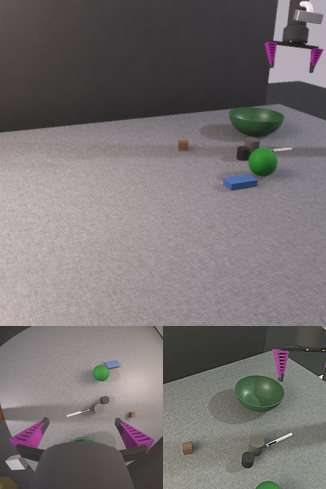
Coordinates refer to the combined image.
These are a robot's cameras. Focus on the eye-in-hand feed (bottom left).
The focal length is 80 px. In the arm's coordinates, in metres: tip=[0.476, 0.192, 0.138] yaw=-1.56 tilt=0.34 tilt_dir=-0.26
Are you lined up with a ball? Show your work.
Ball: pixel (101, 373)
Spot straight below the gripper: (76, 409)
Error right in the image ~ 0.081 m
Error up in the image ~ 0.134 m
Image right, in the arm's axes = (cos(yaw), sin(yaw)) = (cos(-1.56), sin(-1.56)) = (0.011, -1.000)
Image up, in the arm's axes = (-sin(yaw), cos(yaw)) = (1.000, 0.011)
Move = error right * image right + error up * image up = 0.081 * (0.011, -1.000) + 0.134 * (1.000, 0.011) = (0.135, -0.080) m
Target = tip + move = (0.476, 0.192) + (0.135, -0.080) = (0.611, 0.112) m
Distance to move = sqrt(0.135**2 + (-0.080)**2) = 0.157 m
Lined up (within 0.02 m)? 0.157 >= 0.02, so no
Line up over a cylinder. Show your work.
Cylinder: pixel (98, 408)
Spot straight below the gripper: (76, 409)
Error right in the image ~ 0.076 m
Error up in the image ~ 0.007 m
Image right, in the arm's axes = (cos(yaw), sin(yaw)) = (cos(-1.56), sin(-1.56)) = (0.011, -1.000)
Image up, in the arm's axes = (-sin(yaw), cos(yaw)) = (1.000, 0.011)
Move = error right * image right + error up * image up = 0.076 * (0.011, -1.000) + 0.007 * (1.000, 0.011) = (0.008, -0.076) m
Target = tip + move = (0.476, 0.192) + (0.008, -0.076) = (0.484, 0.116) m
Distance to move = sqrt(0.008**2 + (-0.076)**2) = 0.076 m
Lined up before moving (within 0.02 m)? 0.076 >= 0.02, so no
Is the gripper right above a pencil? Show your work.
Pencil: pixel (78, 412)
Spot straight below the gripper: (76, 409)
Error right in the image ~ 0.007 m
Error up in the image ~ -0.012 m
Image right, in the arm's axes = (cos(yaw), sin(yaw)) = (cos(-1.56), sin(-1.56)) = (0.011, -1.000)
Image up, in the arm's axes = (-sin(yaw), cos(yaw)) = (1.000, 0.011)
Move = error right * image right + error up * image up = 0.007 * (0.011, -1.000) + (-0.012) * (1.000, 0.011) = (-0.012, -0.007) m
Target = tip + move = (0.476, 0.192) + (-0.012, -0.007) = (0.464, 0.185) m
Distance to move = sqrt((-0.012)**2 + (-0.007)**2) = 0.014 m
Lined up (within 0.02 m)? 0.014 < 0.02, so yes
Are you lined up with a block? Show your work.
Block: pixel (112, 364)
Spot straight below the gripper: (76, 409)
Error right in the image ~ 0.152 m
Error up in the image ~ 0.203 m
Image right, in the arm's axes = (cos(yaw), sin(yaw)) = (cos(-1.56), sin(-1.56)) = (0.011, -1.000)
Image up, in the arm's axes = (-sin(yaw), cos(yaw)) = (1.000, 0.011)
Move = error right * image right + error up * image up = 0.152 * (0.011, -1.000) + 0.203 * (1.000, 0.011) = (0.205, -0.150) m
Target = tip + move = (0.476, 0.192) + (0.205, -0.150) = (0.681, 0.042) m
Distance to move = sqrt(0.205**2 + (-0.150)**2) = 0.254 m
Lined up (within 0.02 m)? 0.254 >= 0.02, so no
